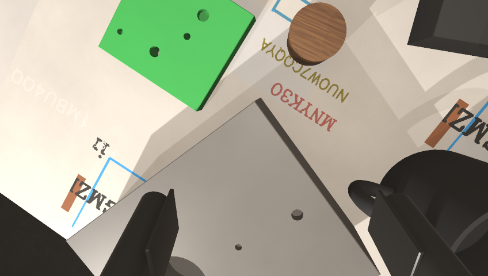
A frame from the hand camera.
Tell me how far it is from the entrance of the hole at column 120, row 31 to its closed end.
0.005 m
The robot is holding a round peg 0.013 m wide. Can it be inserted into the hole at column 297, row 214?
no
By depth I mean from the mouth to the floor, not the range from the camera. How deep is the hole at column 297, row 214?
0.006 m
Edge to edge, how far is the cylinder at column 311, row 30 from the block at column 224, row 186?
0.038 m
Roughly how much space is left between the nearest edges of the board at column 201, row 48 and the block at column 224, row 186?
0.020 m
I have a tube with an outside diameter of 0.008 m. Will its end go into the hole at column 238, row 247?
no
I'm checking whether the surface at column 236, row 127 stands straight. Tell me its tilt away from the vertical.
90 deg
